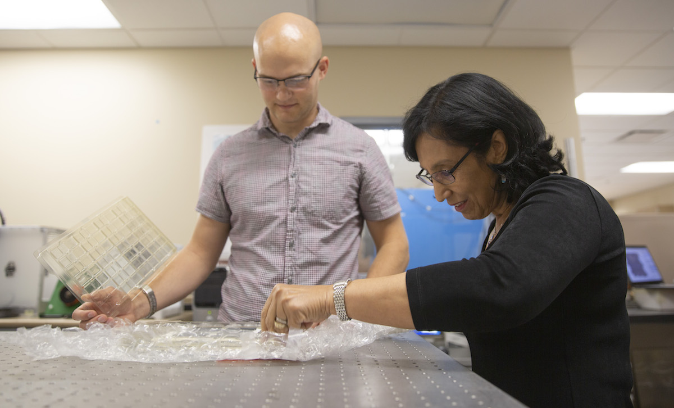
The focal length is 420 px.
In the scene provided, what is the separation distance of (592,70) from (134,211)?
3578 mm

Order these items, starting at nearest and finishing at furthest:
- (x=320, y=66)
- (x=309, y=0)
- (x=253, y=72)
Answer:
(x=320, y=66) < (x=309, y=0) < (x=253, y=72)

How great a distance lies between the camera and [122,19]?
8.64 ft

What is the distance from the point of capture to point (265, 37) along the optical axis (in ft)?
3.84

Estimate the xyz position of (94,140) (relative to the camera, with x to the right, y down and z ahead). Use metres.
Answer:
(-1.68, -0.44, 2.88)

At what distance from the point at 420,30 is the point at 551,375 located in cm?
263

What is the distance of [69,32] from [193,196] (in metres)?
1.34

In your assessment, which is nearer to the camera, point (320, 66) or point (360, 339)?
point (360, 339)

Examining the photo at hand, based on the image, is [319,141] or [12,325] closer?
[319,141]

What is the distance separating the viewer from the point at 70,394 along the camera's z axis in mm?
511

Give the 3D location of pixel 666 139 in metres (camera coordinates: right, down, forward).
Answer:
(3.90, -0.76, 4.93)

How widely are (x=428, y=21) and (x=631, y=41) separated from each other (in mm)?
1490

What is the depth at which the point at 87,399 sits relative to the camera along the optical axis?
19.3 inches

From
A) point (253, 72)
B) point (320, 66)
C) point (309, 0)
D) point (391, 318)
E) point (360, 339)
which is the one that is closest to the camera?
point (391, 318)

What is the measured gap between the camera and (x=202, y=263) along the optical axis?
1301 millimetres

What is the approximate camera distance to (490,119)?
782 millimetres

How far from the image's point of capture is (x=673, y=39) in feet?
9.63

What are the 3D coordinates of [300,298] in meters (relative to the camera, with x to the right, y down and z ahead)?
(-0.06, 0.16, 0.72)

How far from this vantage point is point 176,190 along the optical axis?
111 inches

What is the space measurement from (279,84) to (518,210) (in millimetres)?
773

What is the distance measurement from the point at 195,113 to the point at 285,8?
940 millimetres

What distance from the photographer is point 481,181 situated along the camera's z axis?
2.77ft
